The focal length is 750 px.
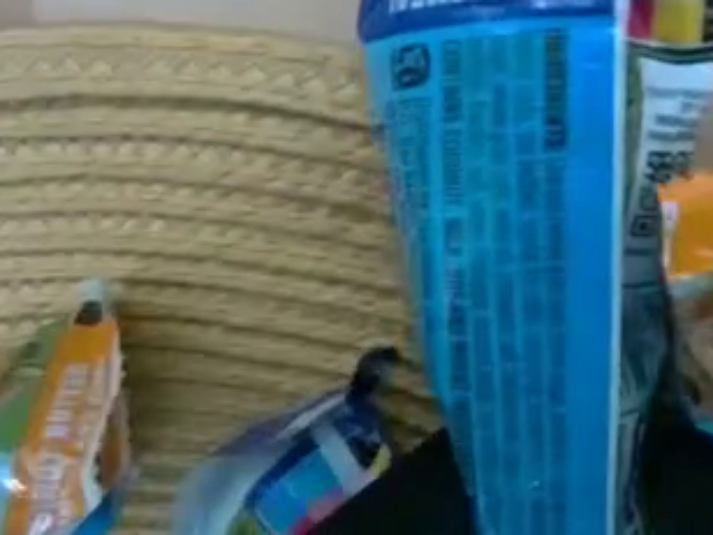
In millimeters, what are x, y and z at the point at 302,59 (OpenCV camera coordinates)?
(-6, -27, 102)

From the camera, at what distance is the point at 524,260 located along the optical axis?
0.253 ft

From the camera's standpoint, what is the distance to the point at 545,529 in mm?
82

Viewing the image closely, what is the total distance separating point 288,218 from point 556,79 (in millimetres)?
47

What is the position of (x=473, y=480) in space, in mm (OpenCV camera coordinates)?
(13, 25, 84)

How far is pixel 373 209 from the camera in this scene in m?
0.104

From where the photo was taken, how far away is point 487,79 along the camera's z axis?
75 millimetres

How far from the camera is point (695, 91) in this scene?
0.249 feet

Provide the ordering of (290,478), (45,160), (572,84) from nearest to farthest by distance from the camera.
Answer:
(572,84)
(290,478)
(45,160)

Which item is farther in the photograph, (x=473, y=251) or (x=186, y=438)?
(x=186, y=438)

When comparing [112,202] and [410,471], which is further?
[112,202]

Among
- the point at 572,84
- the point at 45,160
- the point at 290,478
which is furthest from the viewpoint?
the point at 45,160

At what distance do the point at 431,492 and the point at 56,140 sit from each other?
0.073 metres

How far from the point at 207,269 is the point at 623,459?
0.064 meters

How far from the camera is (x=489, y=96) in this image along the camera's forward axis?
7.5 cm

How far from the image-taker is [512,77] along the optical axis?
7.4 centimetres

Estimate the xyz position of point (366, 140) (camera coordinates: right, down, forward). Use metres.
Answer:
(0.002, -0.017, 0.102)

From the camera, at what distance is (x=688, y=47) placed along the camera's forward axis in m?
0.075

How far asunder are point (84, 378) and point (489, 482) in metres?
0.058

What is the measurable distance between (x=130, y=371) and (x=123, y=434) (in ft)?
0.044

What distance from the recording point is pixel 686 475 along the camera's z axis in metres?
0.080

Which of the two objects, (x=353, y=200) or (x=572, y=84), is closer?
(x=572, y=84)
